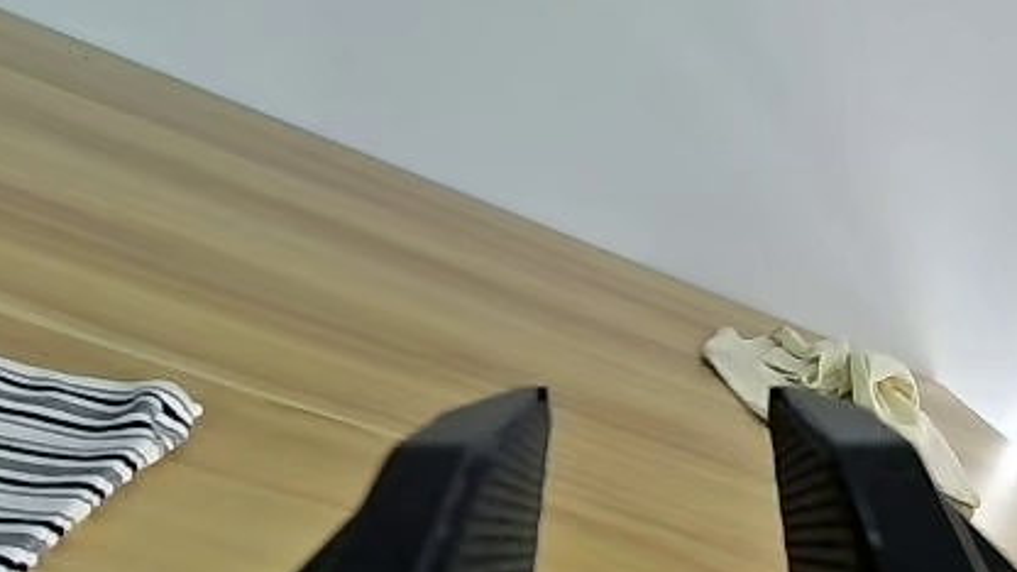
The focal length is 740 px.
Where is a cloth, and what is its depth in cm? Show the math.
Position in the image: (759, 365)
Opposite edges: (711, 334), (947, 442)
Span in pixels = √((947 - 711)² + (442 - 334)²) = 260 px
True span ≈ 22.2 cm
Distance = focal length × true span / span in pixels = 740 × 22.2 / 260 = 63.2 cm
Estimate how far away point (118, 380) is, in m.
0.278
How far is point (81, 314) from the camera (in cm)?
30.8
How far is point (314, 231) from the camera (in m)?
0.489
